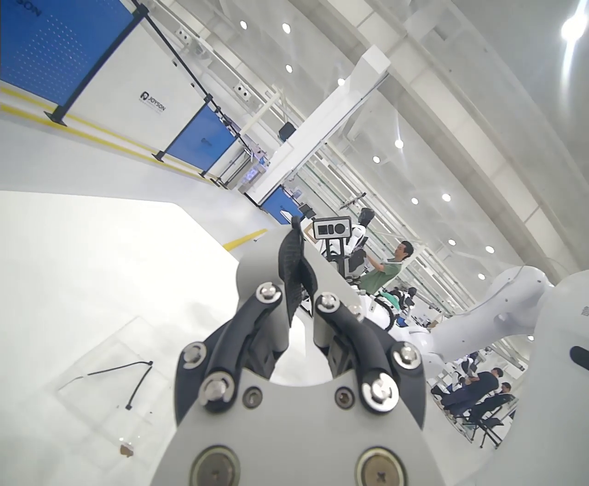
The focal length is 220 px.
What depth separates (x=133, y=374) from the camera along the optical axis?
238 mm

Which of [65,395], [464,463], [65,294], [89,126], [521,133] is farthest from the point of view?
[521,133]

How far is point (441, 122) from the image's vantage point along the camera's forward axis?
3.514m

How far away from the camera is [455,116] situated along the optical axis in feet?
11.315

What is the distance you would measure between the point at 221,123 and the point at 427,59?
3402 mm

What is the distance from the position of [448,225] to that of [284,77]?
16.930 feet

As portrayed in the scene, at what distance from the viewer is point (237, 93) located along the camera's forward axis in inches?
187.50

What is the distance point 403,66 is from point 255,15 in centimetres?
323.8

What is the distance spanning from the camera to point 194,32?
15.069ft

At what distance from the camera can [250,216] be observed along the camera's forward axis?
178.60 inches

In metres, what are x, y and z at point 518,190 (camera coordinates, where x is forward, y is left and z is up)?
(3.605, -3.825, 0.917)

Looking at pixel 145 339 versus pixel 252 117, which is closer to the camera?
pixel 145 339

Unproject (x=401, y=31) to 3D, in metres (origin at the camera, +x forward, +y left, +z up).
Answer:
(3.170, -1.581, 3.287)

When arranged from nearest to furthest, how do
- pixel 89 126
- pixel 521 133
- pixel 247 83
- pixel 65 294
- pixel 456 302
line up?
pixel 65 294, pixel 89 126, pixel 521 133, pixel 247 83, pixel 456 302

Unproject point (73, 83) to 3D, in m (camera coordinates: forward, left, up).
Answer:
(1.540, 1.764, 1.237)

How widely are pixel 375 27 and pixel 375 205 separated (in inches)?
144.56

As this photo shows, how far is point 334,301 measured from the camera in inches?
3.43

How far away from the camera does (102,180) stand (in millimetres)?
1644

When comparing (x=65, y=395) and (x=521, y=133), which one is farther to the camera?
(x=521, y=133)

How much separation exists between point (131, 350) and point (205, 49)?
6.231 m

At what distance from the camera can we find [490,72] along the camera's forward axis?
265.5 cm

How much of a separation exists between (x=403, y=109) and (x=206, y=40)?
4668mm
